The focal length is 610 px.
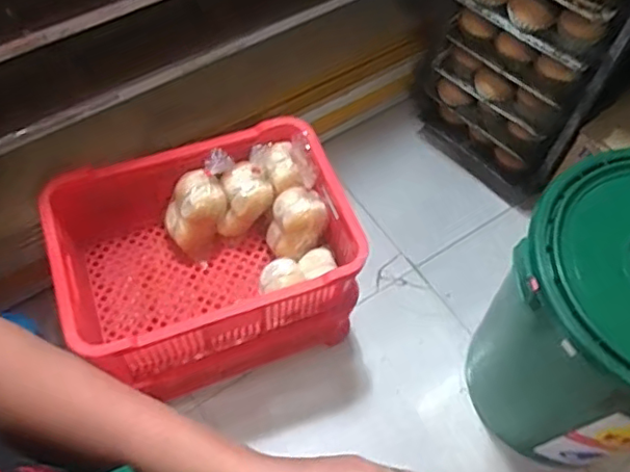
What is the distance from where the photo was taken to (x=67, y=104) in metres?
1.164

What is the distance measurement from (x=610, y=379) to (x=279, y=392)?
63.0 cm

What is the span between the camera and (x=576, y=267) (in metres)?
0.912

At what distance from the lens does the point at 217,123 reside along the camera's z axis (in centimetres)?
156.9

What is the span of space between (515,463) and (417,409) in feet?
0.733

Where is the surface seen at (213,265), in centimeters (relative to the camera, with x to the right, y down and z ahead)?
(-21.0, 6.1, 125.6)

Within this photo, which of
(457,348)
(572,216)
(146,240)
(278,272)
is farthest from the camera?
(457,348)

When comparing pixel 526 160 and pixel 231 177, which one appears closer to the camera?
pixel 231 177

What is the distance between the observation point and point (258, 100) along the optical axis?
1548 millimetres

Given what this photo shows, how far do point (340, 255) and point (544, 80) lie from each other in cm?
59.4

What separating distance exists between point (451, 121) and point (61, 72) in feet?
3.172

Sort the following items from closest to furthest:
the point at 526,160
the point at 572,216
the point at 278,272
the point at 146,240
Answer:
the point at 572,216
the point at 278,272
the point at 146,240
the point at 526,160

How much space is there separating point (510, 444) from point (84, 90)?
1.088m

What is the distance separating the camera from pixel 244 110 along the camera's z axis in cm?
155.9

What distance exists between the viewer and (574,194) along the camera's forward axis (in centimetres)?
95.6

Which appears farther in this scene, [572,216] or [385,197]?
[385,197]

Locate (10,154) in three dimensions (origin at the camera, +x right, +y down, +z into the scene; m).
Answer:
(-0.591, -0.158, 1.181)

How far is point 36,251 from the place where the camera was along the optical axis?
4.386 feet

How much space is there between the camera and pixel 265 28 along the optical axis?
1.312 meters

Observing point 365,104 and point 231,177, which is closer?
point 231,177

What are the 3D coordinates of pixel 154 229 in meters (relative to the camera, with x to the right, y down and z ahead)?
(-0.333, -0.014, 1.260)

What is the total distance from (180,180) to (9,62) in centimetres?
35.3

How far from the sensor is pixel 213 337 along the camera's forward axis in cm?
109.6
